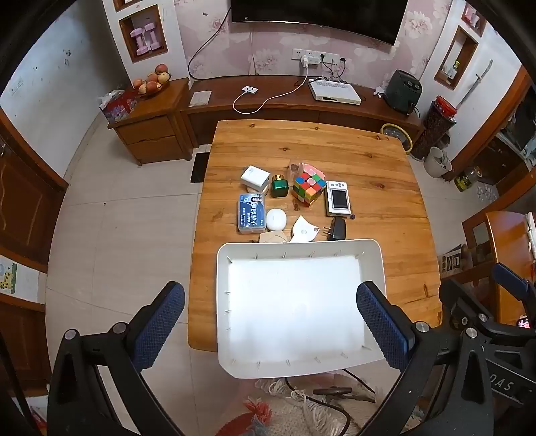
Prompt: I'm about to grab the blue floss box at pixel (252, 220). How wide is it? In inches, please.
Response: around 2.2 in

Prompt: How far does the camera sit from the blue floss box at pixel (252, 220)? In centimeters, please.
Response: around 42.8 cm

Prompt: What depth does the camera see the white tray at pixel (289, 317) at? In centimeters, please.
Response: around 38.6 cm

